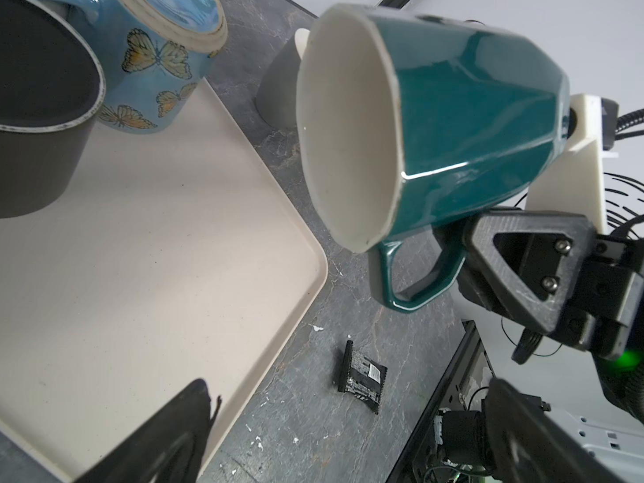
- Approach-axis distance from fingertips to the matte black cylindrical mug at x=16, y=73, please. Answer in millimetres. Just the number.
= 94
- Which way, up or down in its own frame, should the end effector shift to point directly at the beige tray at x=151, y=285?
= down
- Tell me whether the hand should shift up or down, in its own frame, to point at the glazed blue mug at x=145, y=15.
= up
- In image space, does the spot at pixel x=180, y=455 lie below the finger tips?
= Yes.
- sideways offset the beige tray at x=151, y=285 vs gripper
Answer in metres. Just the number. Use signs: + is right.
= -0.16
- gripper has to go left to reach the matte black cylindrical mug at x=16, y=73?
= Yes.
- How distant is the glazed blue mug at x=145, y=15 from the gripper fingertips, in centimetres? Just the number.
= 23
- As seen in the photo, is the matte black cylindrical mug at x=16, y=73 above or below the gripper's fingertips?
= Above.
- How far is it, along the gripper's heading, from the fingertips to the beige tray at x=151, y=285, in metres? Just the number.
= 0.13
